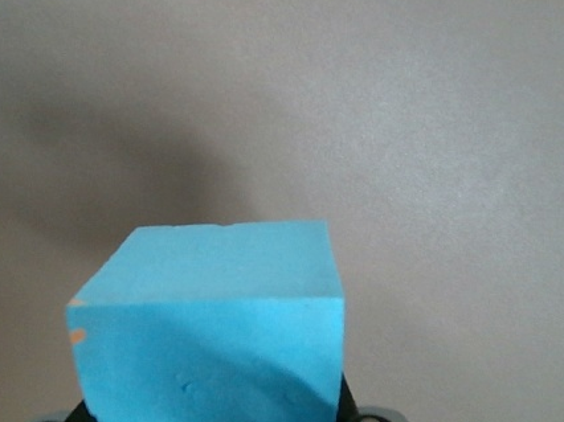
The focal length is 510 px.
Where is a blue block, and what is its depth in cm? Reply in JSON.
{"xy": [205, 328], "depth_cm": 11.3}
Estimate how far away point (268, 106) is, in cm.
25.6
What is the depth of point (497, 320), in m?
0.276
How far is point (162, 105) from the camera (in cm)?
25.6
